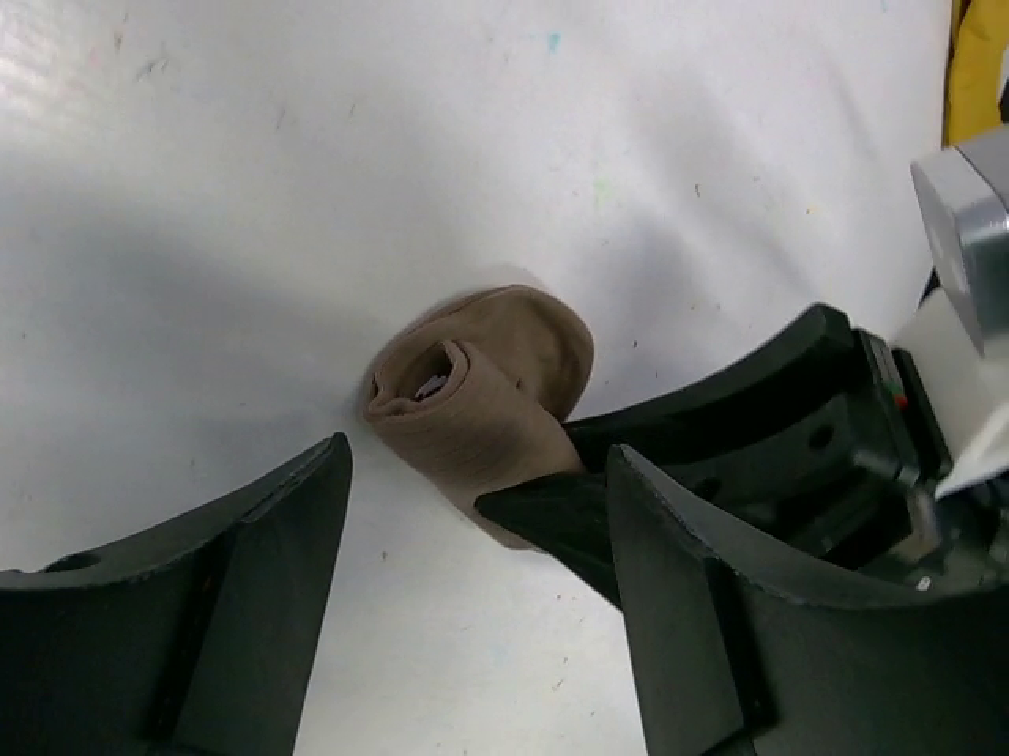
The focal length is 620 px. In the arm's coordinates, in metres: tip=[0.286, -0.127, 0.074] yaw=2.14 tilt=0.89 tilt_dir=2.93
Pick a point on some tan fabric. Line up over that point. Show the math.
Tan fabric: pixel (510, 350)
Going straight down, the gripper lands at: (349, 389)
Error right in the picture ≈ 0.056 m
Error up in the picture ≈ 0.007 m
Picture right, in the arm's axes = (cos(yaw), sin(yaw)) = (cos(2.14), sin(2.14)) = (-0.539, 0.842)
Picture up, in the arm's axes = (-sin(yaw), cos(yaw)) = (-0.842, -0.539)
Move = error right · picture right + error up · picture up = 0.056 · (-0.539, 0.842) + 0.007 · (-0.842, -0.539) = (-0.036, 0.043) m
Goal = tip + move = (0.286, -0.127) + (-0.036, 0.043) = (0.250, -0.084) m
Length of the move = √((-0.036)² + 0.043²) = 0.056 m
Lined up already (within 0.02 m)? 0.056 ≥ 0.02, so no
